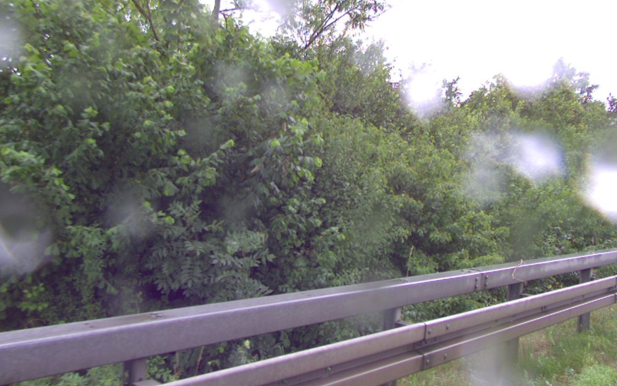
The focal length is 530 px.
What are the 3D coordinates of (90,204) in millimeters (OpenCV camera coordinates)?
(-2046, 101, 4846)

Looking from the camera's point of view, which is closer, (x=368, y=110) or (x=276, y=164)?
(x=276, y=164)

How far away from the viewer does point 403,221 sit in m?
6.74

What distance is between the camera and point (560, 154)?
14.5 m

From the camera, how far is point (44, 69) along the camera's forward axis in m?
3.99

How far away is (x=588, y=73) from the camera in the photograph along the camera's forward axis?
34451 mm

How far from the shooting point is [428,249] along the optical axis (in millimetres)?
7576

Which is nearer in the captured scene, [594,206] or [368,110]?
[368,110]

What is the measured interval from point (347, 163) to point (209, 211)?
170cm

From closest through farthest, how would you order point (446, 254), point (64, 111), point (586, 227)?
point (64, 111)
point (446, 254)
point (586, 227)

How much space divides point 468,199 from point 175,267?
469 cm

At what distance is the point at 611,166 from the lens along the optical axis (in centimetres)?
1437

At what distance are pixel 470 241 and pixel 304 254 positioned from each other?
284cm

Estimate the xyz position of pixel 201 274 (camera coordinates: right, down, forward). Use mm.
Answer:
(-897, 651, 4371)

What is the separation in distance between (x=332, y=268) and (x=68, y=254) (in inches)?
104

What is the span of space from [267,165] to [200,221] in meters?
0.82

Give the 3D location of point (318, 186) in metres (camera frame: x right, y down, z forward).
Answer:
(0.10, -0.07, 6.31)

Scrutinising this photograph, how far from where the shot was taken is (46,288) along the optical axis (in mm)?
4496

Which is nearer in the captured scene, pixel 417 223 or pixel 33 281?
pixel 33 281

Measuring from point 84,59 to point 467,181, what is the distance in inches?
201

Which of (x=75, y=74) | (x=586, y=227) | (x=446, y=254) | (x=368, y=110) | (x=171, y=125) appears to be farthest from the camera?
(x=586, y=227)

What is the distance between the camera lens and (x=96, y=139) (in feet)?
15.8

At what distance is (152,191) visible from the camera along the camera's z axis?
15.9 feet
